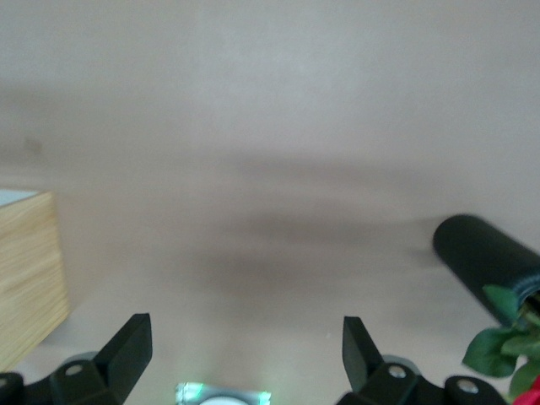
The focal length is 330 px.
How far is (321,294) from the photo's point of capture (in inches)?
23.33

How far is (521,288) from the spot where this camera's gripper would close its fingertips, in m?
0.338

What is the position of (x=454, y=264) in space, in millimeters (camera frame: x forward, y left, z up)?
(475, -267, -89)

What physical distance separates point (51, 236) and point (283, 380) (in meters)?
0.520

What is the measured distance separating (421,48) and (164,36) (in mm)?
378

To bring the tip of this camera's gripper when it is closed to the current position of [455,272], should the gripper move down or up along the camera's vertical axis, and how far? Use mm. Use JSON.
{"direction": "down", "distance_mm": 41}

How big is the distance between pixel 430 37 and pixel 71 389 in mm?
549

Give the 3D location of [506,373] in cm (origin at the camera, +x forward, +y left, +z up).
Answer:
(31.3, -22.7, -16.4)

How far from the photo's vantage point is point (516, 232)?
0.537 m

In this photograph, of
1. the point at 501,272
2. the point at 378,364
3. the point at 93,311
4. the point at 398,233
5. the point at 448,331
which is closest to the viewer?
the point at 378,364

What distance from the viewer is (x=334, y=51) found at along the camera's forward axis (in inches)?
18.70

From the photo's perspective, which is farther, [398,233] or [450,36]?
[398,233]

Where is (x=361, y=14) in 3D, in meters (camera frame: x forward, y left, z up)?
(0.459, -0.127, 0.268)

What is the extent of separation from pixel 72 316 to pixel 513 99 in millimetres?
862

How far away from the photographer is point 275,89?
0.495 metres

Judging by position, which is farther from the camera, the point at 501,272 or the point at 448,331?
the point at 448,331

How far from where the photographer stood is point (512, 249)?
15.87 inches

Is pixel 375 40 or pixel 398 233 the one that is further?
pixel 398 233

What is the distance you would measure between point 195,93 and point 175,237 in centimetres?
24.8

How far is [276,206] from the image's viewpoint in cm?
54.9

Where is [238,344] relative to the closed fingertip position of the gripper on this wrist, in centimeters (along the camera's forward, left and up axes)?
(47.4, 5.5, -21.6)

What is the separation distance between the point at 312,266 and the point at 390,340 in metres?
0.215

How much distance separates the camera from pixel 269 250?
57.4 cm

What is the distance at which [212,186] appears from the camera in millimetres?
546

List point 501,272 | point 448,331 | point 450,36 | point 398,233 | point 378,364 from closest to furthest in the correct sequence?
point 378,364 < point 501,272 < point 450,36 < point 398,233 < point 448,331

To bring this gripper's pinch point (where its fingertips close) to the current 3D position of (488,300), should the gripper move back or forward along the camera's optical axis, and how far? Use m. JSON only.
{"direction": "forward", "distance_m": 0.218}

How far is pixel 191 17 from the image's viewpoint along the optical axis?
47.4cm
